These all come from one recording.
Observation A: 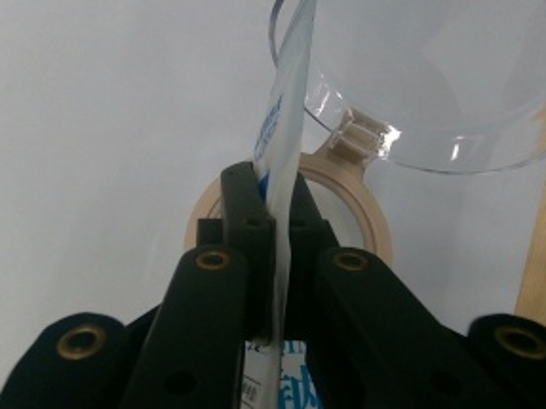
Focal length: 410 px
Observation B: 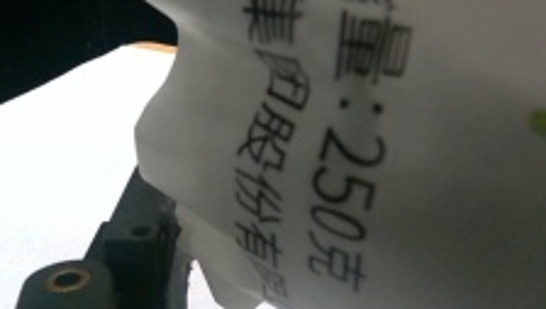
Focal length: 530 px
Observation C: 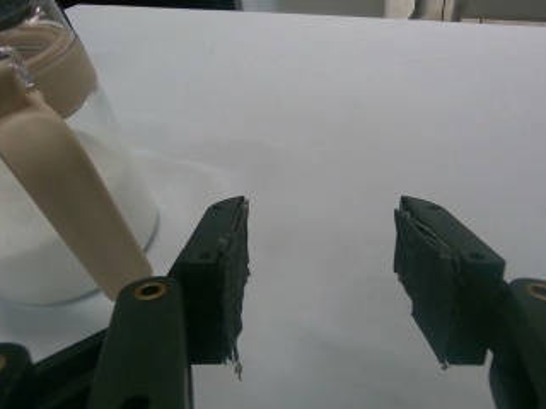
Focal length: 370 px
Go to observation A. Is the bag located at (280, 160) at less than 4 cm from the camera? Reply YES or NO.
NO

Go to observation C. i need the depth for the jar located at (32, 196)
about 10.4 cm

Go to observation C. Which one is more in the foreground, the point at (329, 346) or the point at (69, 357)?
the point at (69, 357)

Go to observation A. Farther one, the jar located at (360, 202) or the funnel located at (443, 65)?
the funnel

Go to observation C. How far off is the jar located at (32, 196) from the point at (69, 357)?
about 5.7 cm

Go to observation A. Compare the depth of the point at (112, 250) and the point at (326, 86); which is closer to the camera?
the point at (326, 86)

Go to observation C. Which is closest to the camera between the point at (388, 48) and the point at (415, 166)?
the point at (415, 166)

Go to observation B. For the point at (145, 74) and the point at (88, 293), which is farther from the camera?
the point at (145, 74)

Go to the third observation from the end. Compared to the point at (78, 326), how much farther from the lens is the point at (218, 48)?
about 20.2 cm

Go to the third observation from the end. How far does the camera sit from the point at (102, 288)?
about 24.3 cm

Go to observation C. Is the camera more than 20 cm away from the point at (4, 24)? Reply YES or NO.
NO

